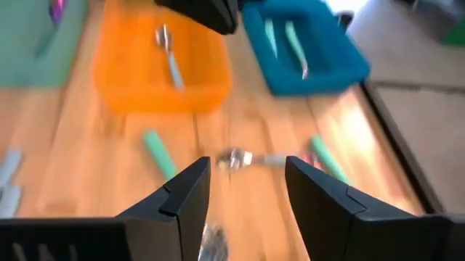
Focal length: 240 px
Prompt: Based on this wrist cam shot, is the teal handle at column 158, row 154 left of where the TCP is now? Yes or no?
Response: Yes.

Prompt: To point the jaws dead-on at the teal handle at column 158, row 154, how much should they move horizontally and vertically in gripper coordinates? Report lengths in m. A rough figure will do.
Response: Left: 0.11 m and down: 0.09 m.

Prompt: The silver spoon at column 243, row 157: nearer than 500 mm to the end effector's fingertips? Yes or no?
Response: Yes.

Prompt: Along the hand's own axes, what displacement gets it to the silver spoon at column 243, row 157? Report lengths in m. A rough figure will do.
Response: Right: 0.01 m, down: 0.11 m and forward: 0.22 m.

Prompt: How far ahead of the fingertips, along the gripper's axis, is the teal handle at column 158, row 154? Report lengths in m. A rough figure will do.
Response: 0.19 m.

